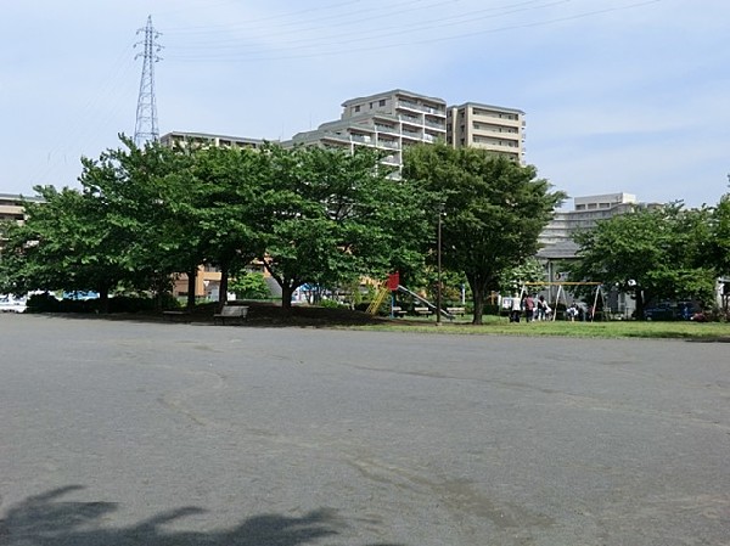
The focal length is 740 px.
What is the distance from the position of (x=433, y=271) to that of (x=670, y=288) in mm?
18759

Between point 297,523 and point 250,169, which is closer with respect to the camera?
point 297,523

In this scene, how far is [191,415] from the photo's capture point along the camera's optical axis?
8711 millimetres

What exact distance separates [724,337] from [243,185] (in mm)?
19295

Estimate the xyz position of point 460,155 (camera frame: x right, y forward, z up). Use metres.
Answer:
(4.54, 35.34, 5.60)

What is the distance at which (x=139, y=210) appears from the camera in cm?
3628

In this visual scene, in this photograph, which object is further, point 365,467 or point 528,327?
point 528,327

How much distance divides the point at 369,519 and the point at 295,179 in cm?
2791

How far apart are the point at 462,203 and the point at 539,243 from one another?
15.5 feet

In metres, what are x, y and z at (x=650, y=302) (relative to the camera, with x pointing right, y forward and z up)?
(19.75, 51.53, -2.02)

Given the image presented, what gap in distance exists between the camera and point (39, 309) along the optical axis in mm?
46188

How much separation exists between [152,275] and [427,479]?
3809 cm

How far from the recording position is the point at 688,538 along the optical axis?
4.59 m

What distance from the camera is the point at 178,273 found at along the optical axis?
40.1 m

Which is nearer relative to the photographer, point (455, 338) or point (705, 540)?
point (705, 540)

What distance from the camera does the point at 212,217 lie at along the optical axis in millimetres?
30922

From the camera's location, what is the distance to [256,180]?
31812mm

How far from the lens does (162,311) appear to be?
40719 mm

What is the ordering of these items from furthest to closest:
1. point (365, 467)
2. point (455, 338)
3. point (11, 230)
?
point (11, 230) → point (455, 338) → point (365, 467)

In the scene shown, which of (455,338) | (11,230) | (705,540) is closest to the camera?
(705,540)

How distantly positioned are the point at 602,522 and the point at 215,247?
96.4 feet

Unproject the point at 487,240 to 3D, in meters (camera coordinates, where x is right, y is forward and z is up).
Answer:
(5.67, 34.53, 1.52)

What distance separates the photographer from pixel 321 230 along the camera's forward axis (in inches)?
1179
